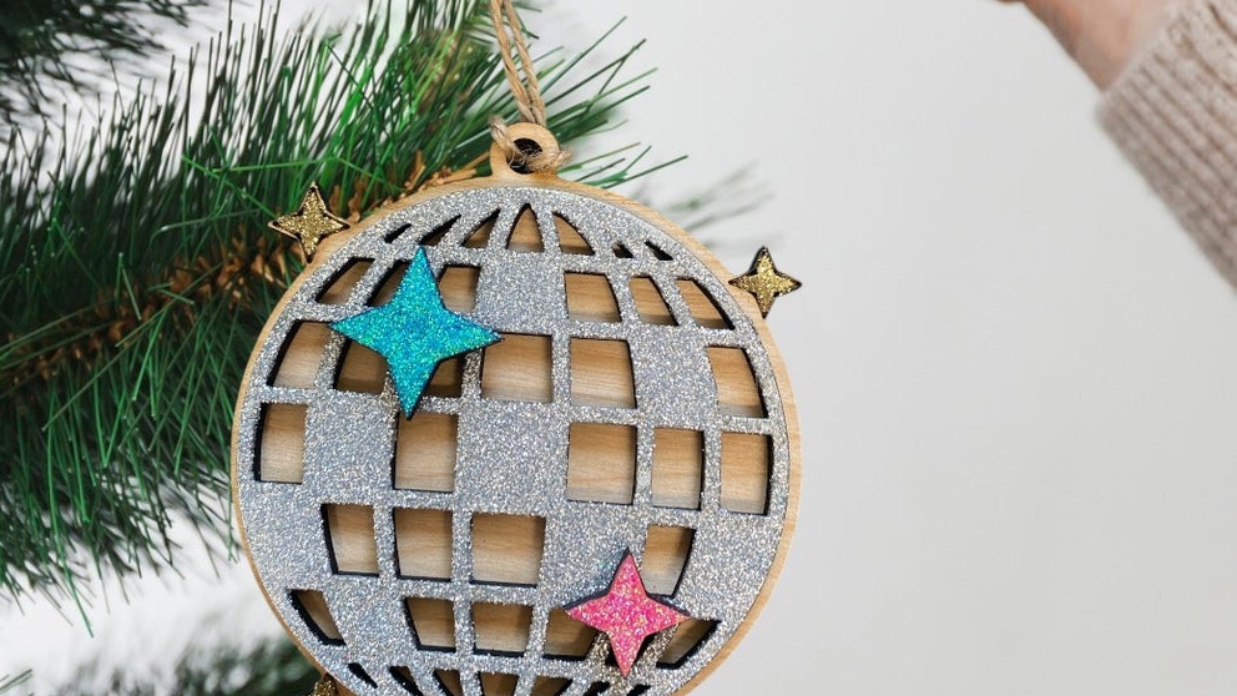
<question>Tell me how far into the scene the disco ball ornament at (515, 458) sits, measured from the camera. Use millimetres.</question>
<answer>Roughly 487 mm from the viewpoint.</answer>
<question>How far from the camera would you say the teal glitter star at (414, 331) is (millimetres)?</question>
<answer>It's about 487 mm away.</answer>
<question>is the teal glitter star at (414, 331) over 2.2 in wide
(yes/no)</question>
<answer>No</answer>
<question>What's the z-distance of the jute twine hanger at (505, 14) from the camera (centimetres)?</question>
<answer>Roughly 49.7 cm.</answer>
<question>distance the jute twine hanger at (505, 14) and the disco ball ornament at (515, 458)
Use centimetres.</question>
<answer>Looks like 7.2 cm.</answer>
